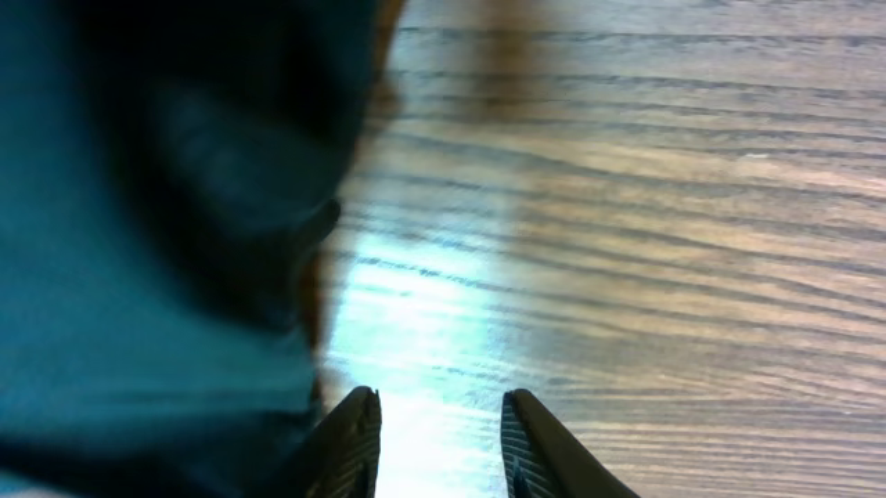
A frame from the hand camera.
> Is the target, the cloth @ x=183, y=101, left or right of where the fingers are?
Left
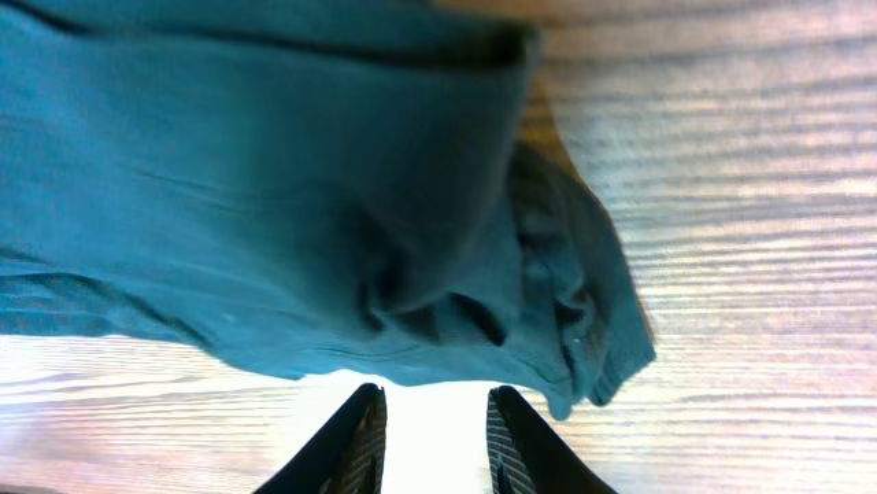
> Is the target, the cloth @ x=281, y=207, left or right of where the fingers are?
Left
